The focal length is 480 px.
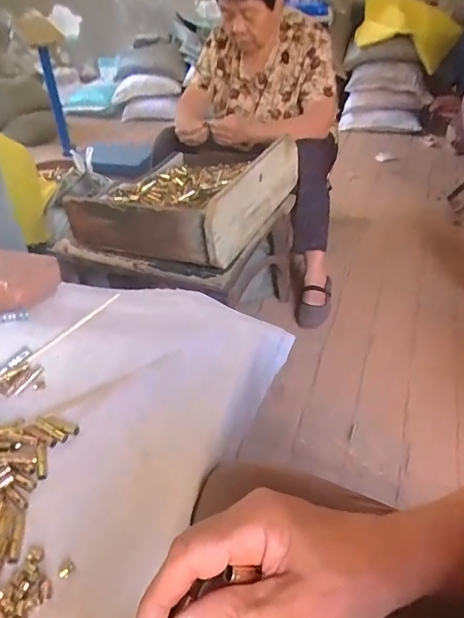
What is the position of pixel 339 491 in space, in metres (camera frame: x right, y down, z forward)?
(0.089, 0.153, 0.398)

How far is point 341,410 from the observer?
4.117ft

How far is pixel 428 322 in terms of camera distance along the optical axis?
58.43 inches

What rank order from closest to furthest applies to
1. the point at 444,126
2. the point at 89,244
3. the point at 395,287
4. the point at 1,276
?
the point at 1,276, the point at 89,244, the point at 395,287, the point at 444,126

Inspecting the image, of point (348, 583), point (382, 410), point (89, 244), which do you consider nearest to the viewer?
point (348, 583)

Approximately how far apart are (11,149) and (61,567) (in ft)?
3.961

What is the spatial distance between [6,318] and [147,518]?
1.147 feet

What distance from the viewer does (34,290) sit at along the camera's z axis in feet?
2.277

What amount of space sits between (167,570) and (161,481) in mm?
201

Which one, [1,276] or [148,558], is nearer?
[148,558]

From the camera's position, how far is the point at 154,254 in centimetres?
98.7

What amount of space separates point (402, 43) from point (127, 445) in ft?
8.136

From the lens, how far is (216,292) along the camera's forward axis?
0.947m

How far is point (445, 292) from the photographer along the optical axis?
1.518 metres

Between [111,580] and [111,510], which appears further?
[111,510]

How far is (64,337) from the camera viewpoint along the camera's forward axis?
1.919 feet

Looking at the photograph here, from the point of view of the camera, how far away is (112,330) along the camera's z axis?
1.910 ft

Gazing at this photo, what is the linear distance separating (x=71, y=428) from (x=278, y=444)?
657 millimetres

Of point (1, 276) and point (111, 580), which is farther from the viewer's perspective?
point (1, 276)

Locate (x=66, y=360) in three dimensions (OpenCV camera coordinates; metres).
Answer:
(-0.193, 0.060, 0.558)

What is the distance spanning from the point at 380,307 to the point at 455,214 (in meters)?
0.557

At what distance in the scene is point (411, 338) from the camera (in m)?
1.466

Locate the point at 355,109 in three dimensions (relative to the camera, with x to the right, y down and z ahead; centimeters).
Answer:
(67.5, -109.4, 260.7)
